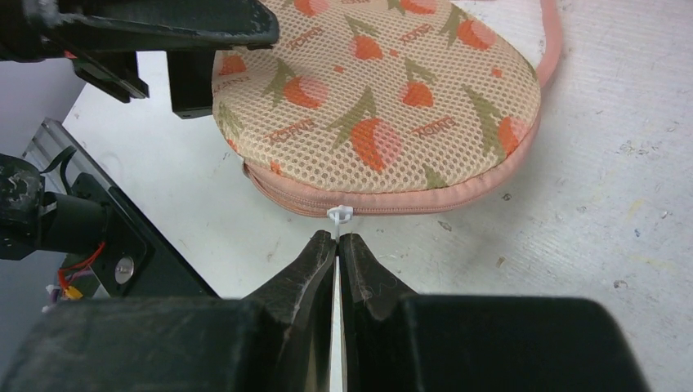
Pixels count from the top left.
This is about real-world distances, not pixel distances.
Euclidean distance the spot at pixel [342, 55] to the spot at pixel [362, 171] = 76 millimeters.
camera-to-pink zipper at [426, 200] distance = 144 millimeters.
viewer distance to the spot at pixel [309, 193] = 143 millimeters.
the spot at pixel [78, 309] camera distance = 32 millimeters.
